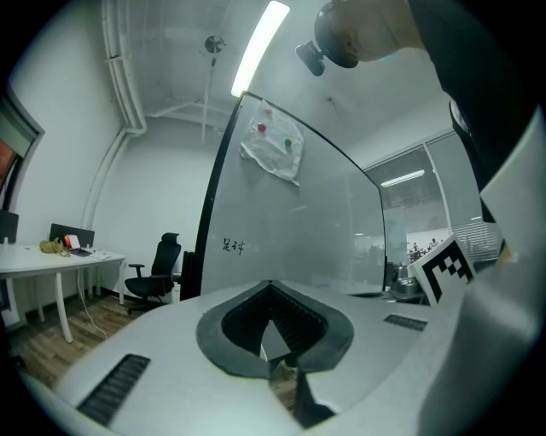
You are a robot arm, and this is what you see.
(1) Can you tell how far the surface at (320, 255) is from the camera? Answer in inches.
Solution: 16 inches
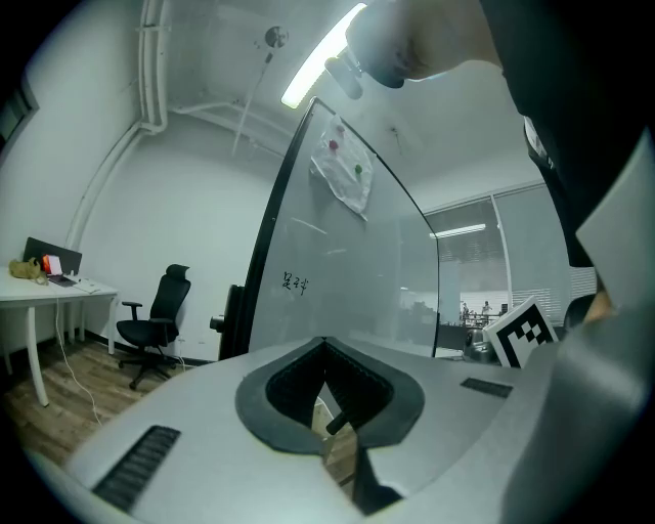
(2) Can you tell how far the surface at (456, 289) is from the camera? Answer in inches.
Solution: 55 inches
